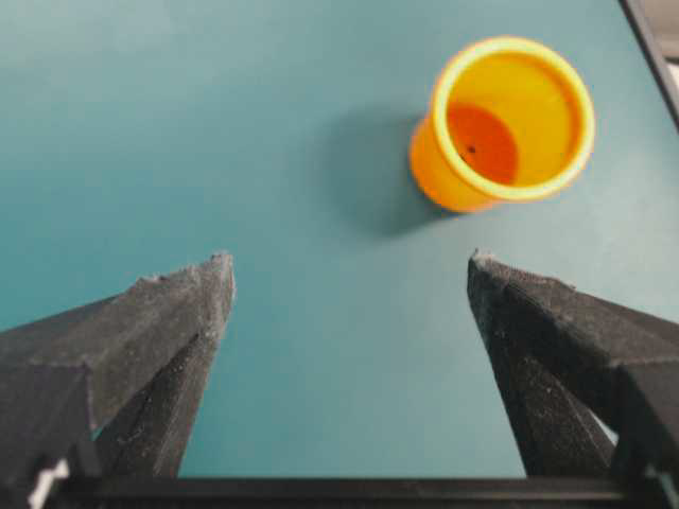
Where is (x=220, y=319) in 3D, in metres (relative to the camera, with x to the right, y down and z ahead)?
(-0.025, 0.016, 0.157)

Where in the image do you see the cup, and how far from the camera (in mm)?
(505, 122), 290 mm

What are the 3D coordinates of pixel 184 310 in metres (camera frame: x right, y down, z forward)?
(-0.028, 0.012, 0.130)

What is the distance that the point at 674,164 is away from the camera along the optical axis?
316 millimetres

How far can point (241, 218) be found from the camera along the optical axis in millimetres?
282

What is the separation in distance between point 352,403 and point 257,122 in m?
0.126

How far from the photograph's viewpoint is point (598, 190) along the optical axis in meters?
0.309

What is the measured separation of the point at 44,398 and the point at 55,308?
0.615 ft

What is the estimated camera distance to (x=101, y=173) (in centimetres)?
27.7

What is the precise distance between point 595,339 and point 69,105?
0.792 feet

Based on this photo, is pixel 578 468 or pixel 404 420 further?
pixel 404 420

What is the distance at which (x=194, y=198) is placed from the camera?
28.1 cm

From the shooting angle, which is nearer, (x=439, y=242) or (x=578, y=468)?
(x=578, y=468)

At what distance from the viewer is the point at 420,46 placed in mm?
307

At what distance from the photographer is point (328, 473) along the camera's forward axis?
0.270m

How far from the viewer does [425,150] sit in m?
0.271
